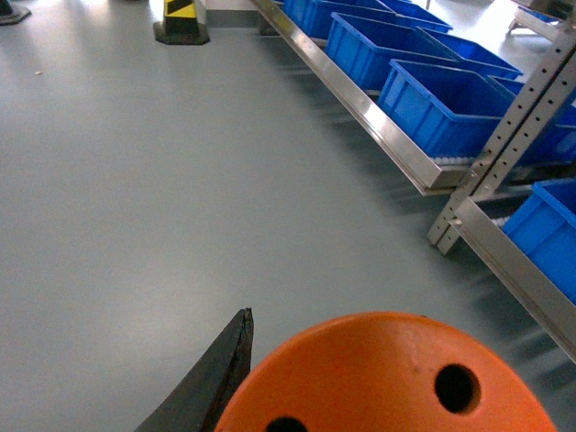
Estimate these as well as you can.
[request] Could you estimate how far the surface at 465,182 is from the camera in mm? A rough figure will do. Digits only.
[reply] 1193
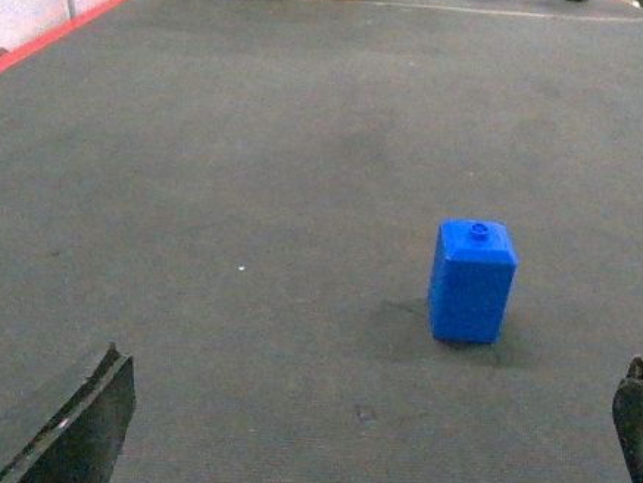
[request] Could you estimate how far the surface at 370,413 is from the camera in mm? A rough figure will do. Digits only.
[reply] 351
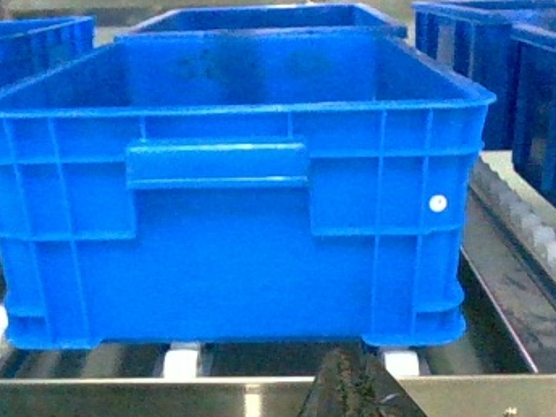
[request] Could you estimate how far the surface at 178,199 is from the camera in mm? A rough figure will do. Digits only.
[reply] 387
